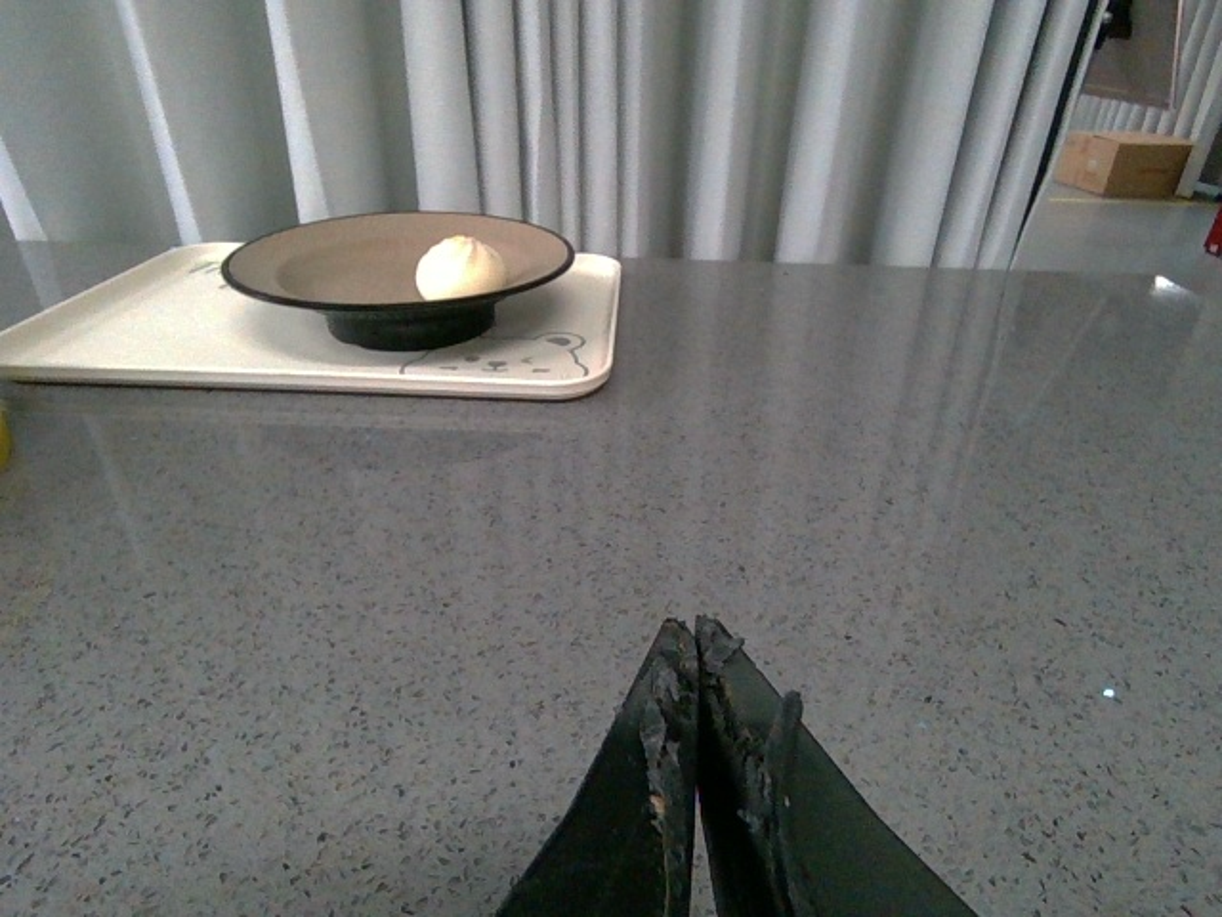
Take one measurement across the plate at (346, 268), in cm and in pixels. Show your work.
Real span ≈ 18.9 cm
Edge pixels: (228, 281), (547, 281)
Span in pixels = 547 − 228 = 319 px
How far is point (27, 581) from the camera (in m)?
0.29
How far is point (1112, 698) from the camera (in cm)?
24.8
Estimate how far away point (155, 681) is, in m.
0.24
